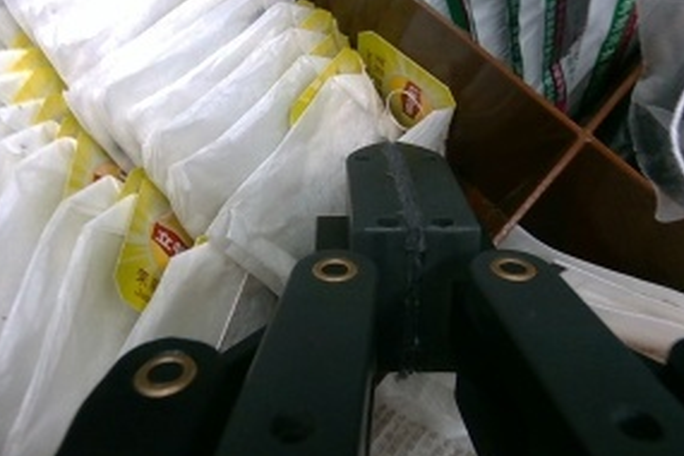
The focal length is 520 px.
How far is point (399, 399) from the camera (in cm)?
8.9
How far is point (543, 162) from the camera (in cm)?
11.5
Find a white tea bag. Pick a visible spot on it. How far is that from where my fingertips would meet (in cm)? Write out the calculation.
Where the fingertips would meet: pixel (378, 179), depth ~ 10.8 cm
White tea bag: pixel (291, 186), depth ~ 11.9 cm
Forward = object depth - fingertip depth = 11.9 - 10.8 = 1.1 cm
Right of the fingertips ~ -1.9 cm
Down from the fingertips ~ 0.1 cm
Total distance = sqrt(forward**2 + right**2 + down**2) = sqrt(1.1**2 + (-1.9)**2 + 0.1**2) = 2.2 cm
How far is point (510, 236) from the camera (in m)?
0.09
